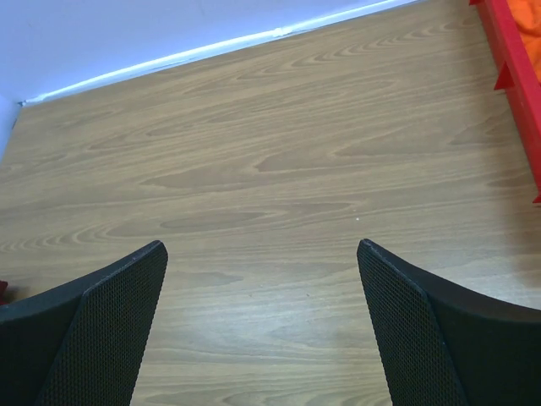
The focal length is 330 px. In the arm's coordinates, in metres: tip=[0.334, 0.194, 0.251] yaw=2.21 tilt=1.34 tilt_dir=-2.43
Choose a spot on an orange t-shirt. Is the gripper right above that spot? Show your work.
Orange t-shirt: pixel (528, 27)
Spot straight below the gripper: (338, 317)
Offset right in the image: about 0.250 m
Offset up in the image: about 0.293 m
Image right, in the arm's axes = (cos(yaw), sin(yaw)) = (cos(2.21), sin(2.21)) = (-0.597, 0.803)
Image up, in the arm's axes = (-sin(yaw), cos(yaw)) = (-0.803, -0.597)
Move = offset right * image right + offset up * image up = 0.250 * (-0.597, 0.803) + 0.293 * (-0.803, -0.597) = (-0.385, 0.026) m
New position = tip + move = (0.334, 0.194) + (-0.385, 0.026) = (-0.051, 0.220) m
Distance to move = sqrt((-0.385)^2 + 0.026^2) = 0.386 m
Lined up (within 0.02 m)? 0.386 >= 0.02, so no
